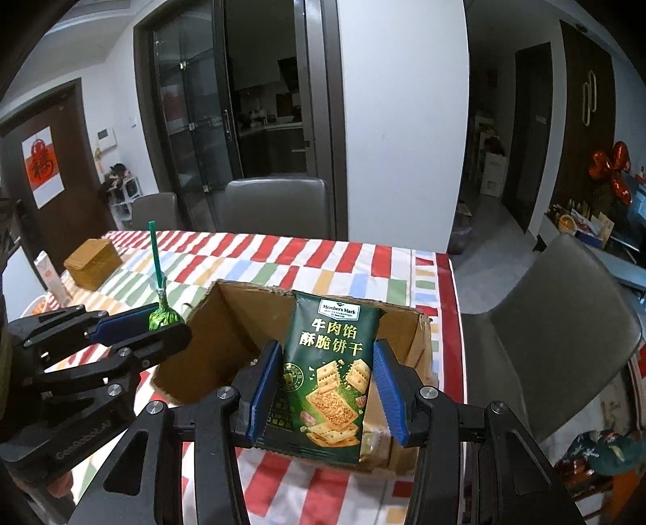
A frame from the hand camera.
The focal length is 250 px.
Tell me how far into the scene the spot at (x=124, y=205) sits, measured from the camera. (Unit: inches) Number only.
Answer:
62.6
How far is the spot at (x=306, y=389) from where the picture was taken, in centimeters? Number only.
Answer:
10.6
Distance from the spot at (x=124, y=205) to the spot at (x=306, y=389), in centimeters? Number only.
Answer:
240.7
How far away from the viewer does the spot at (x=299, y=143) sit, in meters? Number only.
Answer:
3.047
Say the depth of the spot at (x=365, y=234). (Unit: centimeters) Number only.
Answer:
142.9
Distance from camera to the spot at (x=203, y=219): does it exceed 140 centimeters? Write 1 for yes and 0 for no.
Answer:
1
